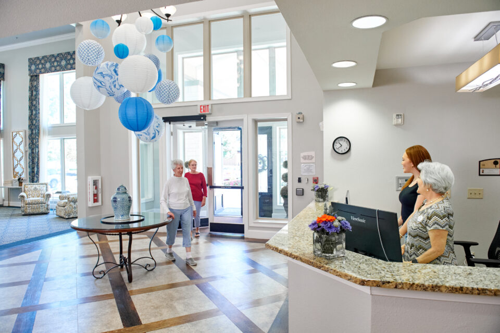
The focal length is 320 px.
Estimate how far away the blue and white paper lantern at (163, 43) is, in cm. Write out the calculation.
Edge pixels: (154, 43), (173, 43)
Physical span: about 25.8 cm
Span in pixels = 173 - 154 = 19 px
Distance = focal length * physical span / span in pixels = 320 * 25.8 / 19 = 434.5 cm
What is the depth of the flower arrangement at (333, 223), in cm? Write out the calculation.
Edge pixels: (309, 224), (351, 228)
Physical span: about 23.1 cm
Span in pixels = sqrt((351 - 309)^2 + (228 - 224)^2) = 42 px
Distance = focal length * physical span / span in pixels = 320 * 23.1 / 42 = 176.0 cm
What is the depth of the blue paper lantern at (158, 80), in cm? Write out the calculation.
Edge pixels: (161, 69), (150, 92)
Physical span: about 34.7 cm
Span in pixels = sqrt((161 - 150)^2 + (92 - 69)^2) = 25 px
Distance = focal length * physical span / span in pixels = 320 * 34.7 / 25 = 444.2 cm
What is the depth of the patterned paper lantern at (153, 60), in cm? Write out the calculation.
Edge pixels: (145, 54), (159, 69)
Physical span: about 27.9 cm
Span in pixels = sqrt((159 - 145)^2 + (69 - 54)^2) = 21 px
Distance = focal length * physical span / span in pixels = 320 * 27.9 / 21 = 425.1 cm
